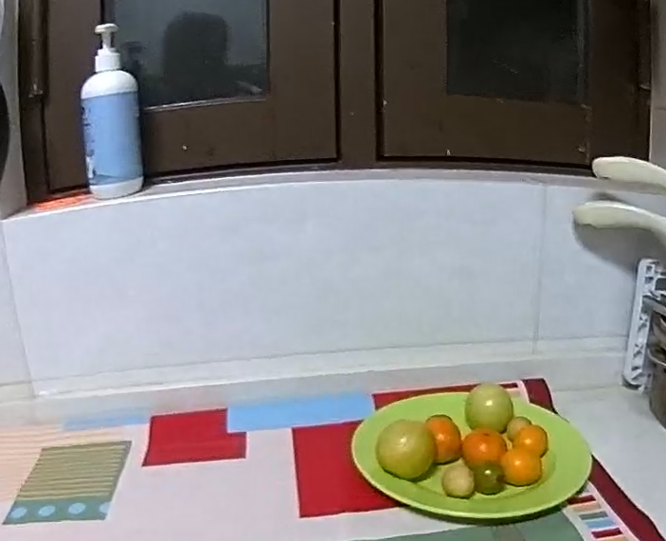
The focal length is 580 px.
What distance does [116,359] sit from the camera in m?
0.608

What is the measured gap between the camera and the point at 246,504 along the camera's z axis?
1.501ft

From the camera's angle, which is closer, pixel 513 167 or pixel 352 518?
pixel 352 518

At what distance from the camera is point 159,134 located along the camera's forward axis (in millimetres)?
629

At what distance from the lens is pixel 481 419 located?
1.770ft

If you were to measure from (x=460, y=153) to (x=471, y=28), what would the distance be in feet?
0.509

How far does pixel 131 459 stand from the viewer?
21.12 inches

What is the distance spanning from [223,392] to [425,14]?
481 mm

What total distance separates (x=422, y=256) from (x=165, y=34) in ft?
1.266

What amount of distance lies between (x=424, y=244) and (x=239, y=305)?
0.672 feet

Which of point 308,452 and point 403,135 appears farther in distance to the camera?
point 403,135

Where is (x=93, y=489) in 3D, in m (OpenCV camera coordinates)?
(-0.228, 0.191, 0.484)

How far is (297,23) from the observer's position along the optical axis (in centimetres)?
61.7

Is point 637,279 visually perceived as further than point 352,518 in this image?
Yes

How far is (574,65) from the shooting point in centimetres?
66.1

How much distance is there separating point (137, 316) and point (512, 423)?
401mm

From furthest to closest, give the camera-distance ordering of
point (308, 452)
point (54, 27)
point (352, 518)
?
point (54, 27)
point (308, 452)
point (352, 518)

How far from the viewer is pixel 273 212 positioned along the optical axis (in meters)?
0.594

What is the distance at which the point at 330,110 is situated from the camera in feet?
2.108

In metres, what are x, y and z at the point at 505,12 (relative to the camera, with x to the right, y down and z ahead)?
(0.195, -0.322, 0.639)

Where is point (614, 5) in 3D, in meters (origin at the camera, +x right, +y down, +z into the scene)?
(0.342, -0.365, 0.639)

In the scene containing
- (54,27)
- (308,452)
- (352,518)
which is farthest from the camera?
(54,27)

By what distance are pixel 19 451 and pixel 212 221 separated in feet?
1.069
